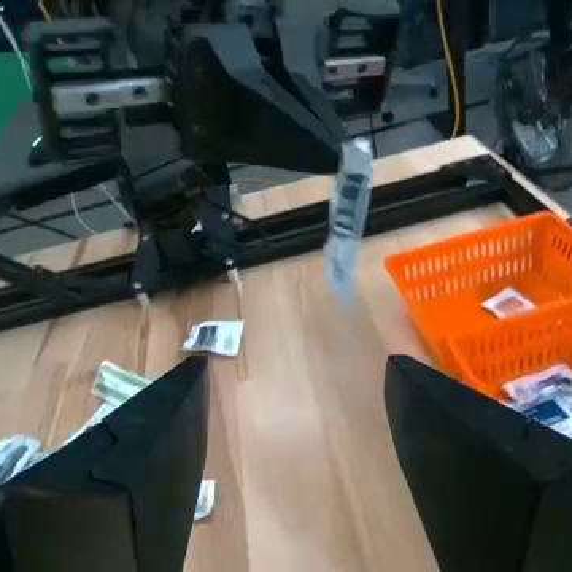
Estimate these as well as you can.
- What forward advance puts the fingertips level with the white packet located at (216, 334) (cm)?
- 36.3 centimetres more.
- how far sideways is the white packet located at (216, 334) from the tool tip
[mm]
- Probably 48 millimetres left.
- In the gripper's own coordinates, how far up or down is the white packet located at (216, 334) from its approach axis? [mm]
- Move 169 millimetres down.
